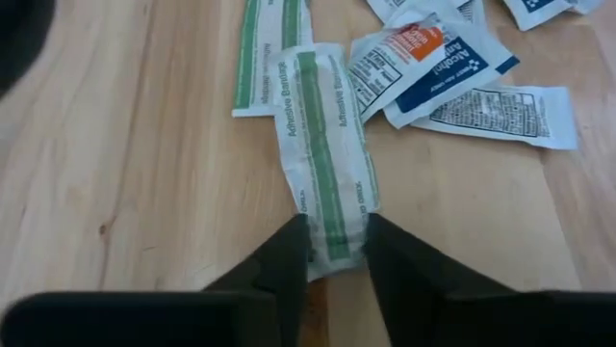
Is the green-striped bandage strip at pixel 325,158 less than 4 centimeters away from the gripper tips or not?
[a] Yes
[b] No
[a] Yes
